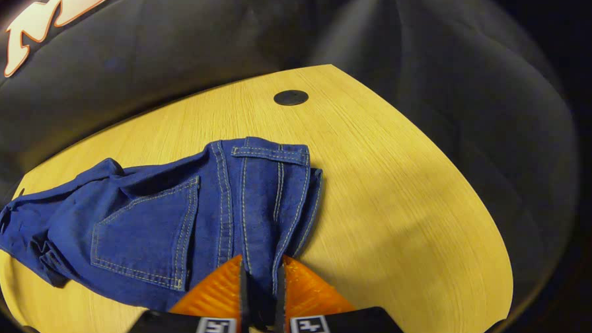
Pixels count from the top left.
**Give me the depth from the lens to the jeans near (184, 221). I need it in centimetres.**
Its depth is about 15.9 cm.

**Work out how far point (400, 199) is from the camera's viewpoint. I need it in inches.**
About 7.1 in.

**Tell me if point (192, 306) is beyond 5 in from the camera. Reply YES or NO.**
NO

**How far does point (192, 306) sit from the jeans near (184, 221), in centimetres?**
Roughly 10.6 cm.

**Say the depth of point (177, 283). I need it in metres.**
Its depth is about 0.118 m.

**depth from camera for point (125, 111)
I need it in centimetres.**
Estimated at 33.1 cm.

